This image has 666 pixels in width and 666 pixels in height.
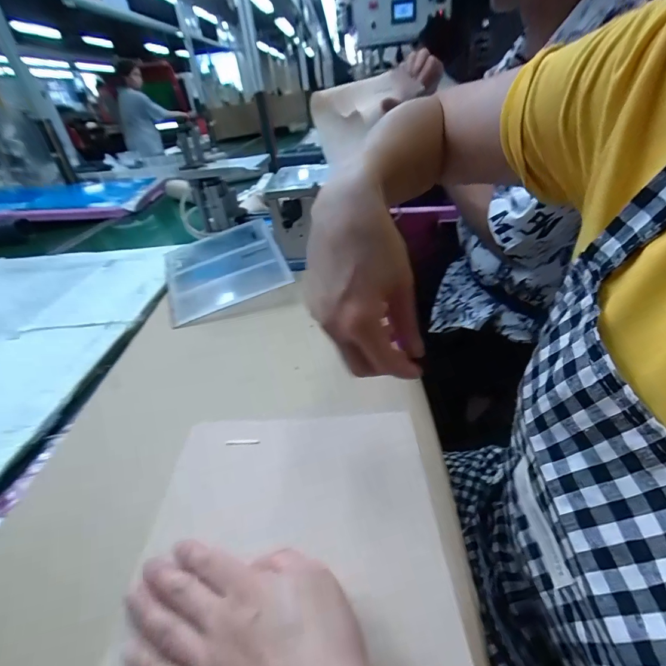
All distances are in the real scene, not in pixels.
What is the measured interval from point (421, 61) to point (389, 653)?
0.814m

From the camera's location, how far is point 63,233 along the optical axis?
3.779ft

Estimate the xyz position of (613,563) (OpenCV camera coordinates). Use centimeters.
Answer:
(12.4, 10.2, 16.2)

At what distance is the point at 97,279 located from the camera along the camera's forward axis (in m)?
0.695

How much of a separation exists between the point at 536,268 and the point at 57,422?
71.1 cm

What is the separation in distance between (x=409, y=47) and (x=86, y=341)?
2.429 meters

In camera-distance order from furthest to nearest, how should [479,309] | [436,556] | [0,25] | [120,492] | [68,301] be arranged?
[0,25] → [479,309] → [68,301] → [120,492] → [436,556]

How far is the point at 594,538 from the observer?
0.170 m

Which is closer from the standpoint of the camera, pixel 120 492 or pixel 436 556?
pixel 436 556

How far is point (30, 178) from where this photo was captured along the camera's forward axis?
172.3cm

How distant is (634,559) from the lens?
0.510 feet

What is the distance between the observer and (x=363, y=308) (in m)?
0.218

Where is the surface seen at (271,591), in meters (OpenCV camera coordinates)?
(-0.034, 0.142, 0.201)

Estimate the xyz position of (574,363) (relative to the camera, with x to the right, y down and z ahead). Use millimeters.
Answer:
(124, 16, 189)

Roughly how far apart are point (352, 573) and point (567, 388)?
0.598 feet

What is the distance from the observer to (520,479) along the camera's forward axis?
234mm

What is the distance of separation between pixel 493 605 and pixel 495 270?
0.521m

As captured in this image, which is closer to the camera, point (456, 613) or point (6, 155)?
point (456, 613)

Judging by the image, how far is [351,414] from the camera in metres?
0.360

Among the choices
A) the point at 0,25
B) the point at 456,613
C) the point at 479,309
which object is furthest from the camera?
the point at 0,25

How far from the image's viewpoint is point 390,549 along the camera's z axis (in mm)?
257

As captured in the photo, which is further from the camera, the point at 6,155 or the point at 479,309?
the point at 6,155

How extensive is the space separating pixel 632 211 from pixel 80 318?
665 mm
